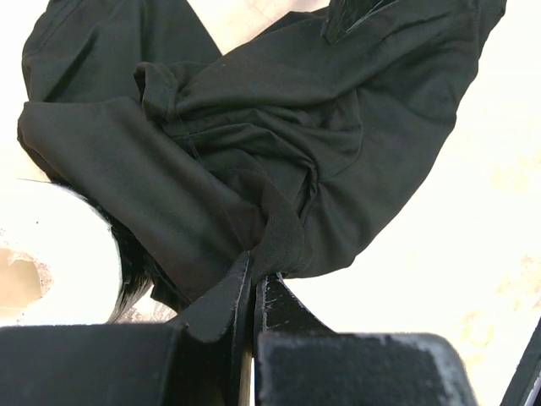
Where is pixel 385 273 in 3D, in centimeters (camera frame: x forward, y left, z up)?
(29.8, -9.9, -6.2)

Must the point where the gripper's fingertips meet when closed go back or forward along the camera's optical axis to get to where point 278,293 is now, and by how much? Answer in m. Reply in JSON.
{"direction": "back", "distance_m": 0.053}

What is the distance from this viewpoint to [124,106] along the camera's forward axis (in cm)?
20.4

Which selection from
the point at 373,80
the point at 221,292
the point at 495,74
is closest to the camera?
the point at 221,292

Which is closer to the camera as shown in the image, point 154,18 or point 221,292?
point 221,292

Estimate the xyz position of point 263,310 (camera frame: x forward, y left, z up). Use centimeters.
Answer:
(8.3, 0.3, -2.7)

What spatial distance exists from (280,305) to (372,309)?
23.4 cm

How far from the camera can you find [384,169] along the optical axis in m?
0.265

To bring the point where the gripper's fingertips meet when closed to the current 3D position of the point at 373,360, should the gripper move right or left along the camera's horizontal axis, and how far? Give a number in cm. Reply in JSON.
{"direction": "right", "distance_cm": 1.8}

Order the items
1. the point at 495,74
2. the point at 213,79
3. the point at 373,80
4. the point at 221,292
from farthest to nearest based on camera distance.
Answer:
the point at 495,74 → the point at 373,80 → the point at 213,79 → the point at 221,292

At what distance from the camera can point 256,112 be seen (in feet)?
0.703

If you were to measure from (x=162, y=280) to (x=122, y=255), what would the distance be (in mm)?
49

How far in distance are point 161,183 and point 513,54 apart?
373 mm

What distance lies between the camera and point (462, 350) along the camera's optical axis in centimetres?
30.8

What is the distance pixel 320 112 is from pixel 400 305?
0.187 metres

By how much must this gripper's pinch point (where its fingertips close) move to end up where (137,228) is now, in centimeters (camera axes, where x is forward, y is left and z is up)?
(2.3, 6.4, 1.2)

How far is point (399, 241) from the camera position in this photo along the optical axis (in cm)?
30.2

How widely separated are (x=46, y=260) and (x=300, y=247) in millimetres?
123

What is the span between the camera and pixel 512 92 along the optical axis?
333 mm

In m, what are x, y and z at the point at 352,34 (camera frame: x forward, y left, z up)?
(0.265, -0.062, 0.139)

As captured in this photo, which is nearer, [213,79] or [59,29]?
[213,79]

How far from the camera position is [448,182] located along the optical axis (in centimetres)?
31.4

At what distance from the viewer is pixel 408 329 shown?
0.299 metres

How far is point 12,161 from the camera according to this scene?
0.250 m

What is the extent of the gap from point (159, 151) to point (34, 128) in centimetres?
8.2

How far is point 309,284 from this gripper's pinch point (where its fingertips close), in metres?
0.149

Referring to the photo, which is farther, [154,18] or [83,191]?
[154,18]
